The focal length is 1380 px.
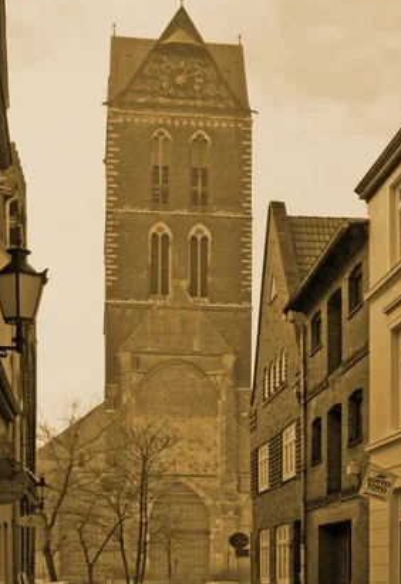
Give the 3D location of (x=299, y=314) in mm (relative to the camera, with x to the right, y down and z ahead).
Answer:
(2543, 567, 35395)

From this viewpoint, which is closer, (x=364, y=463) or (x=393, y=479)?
(x=393, y=479)

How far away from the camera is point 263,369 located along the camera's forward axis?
42.4 m

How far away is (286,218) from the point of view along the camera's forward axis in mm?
40887

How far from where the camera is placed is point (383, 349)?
1011 inches

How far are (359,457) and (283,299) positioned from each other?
1085 cm

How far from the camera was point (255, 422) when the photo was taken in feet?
146

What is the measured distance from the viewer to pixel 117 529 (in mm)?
74114

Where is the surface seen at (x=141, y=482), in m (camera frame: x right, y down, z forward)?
(-3.14, 10.11, 73.50)

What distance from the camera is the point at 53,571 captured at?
227 ft

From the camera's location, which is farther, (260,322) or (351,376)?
(260,322)

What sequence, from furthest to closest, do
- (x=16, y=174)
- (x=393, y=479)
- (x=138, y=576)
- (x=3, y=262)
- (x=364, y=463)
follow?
(x=138, y=576), (x=16, y=174), (x=3, y=262), (x=364, y=463), (x=393, y=479)

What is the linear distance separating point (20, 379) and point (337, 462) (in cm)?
1265

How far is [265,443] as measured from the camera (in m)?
42.3

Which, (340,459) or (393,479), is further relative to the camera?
(340,459)

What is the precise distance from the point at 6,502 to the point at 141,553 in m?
56.9

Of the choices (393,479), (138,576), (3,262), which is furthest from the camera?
(138,576)

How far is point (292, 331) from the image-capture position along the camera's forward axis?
36809 millimetres

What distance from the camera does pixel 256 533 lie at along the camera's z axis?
143ft

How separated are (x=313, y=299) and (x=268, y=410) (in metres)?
8.52

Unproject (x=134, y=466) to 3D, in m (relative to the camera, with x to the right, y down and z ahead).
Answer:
(-3.84, 10.12, 80.13)

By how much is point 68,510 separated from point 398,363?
2140 inches

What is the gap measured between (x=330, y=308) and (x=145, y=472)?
1691 inches
